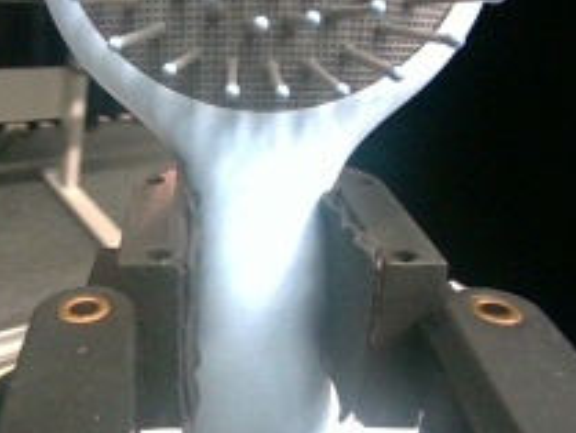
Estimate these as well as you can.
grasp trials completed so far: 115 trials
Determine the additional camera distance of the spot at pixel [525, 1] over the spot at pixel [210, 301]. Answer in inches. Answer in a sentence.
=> Compared with the spot at pixel [210, 301], the spot at pixel [525, 1] is farther from the lens by 38.6 inches.
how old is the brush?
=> Can't tell its age from a photo.
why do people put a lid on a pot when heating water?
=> It keeps the heat and steam in, so the water boils sooner.
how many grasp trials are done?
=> 115 grasp trials are done so far.
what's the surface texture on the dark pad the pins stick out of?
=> fine woven-looking grid
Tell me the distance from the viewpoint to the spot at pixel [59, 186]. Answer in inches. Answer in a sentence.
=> The distance from the camera to the spot at pixel [59, 186] is 67.4 inches.
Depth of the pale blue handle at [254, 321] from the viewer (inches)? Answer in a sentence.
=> As far as I can tell, the pale blue handle at [254, 321] is 3.6 inches from the camera.
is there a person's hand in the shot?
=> no, none visible
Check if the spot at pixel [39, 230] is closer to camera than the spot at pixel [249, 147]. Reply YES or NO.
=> NO.
